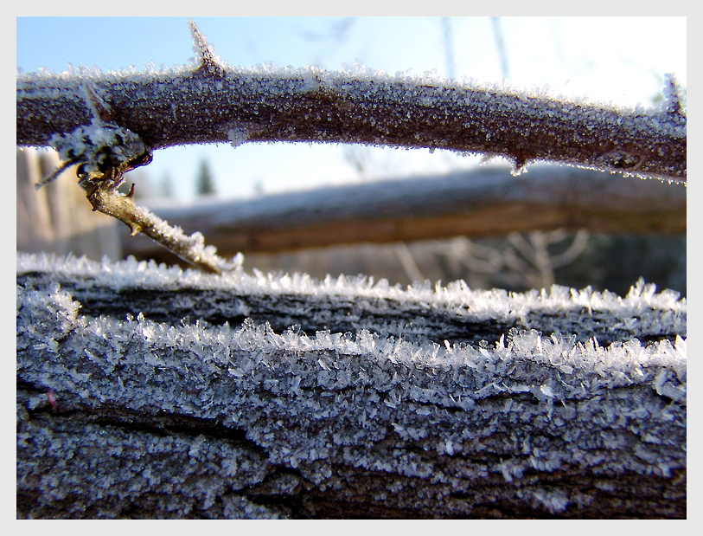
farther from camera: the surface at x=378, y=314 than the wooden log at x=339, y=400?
Yes
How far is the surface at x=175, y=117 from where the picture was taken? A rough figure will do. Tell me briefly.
Approximately 0.08 m.
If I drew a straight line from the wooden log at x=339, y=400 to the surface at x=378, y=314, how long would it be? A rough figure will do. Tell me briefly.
Roughly 0.03 m in a straight line.
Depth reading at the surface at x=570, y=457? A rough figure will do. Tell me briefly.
0.07 m from the camera.
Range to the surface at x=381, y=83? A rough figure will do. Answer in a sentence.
Its depth is about 0.08 m.
